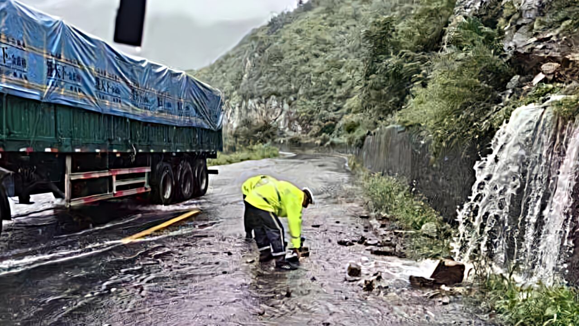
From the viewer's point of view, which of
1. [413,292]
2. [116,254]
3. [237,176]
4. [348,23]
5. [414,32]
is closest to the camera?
[413,292]

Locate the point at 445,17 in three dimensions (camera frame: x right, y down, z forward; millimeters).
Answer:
(4670, -4345, 15992)

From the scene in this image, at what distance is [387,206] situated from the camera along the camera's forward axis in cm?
1174

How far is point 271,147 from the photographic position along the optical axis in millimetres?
54312

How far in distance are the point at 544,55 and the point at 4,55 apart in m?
7.40

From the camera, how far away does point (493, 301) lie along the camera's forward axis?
210 inches

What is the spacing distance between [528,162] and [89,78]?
7.16 metres

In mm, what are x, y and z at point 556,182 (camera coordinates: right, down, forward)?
(2786, 201, 5566)

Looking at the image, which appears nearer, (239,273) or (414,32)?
(239,273)

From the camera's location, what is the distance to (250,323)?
5.02 metres

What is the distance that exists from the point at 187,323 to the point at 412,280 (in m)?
2.70

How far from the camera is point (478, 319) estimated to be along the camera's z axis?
5.05 metres

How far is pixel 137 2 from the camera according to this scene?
5676 mm

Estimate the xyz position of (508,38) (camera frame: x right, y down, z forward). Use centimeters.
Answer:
(344, -195, 838)

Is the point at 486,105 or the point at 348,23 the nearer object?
the point at 486,105

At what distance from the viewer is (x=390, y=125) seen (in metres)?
16.5

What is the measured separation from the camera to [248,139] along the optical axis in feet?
204

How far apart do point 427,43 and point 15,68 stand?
12.7 metres

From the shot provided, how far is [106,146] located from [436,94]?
6035 mm

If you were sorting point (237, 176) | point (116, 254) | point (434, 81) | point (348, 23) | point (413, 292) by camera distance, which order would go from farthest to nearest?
point (348, 23)
point (237, 176)
point (434, 81)
point (116, 254)
point (413, 292)

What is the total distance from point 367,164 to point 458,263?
17.7m

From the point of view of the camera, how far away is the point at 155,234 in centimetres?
906

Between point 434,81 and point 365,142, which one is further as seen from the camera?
point 365,142
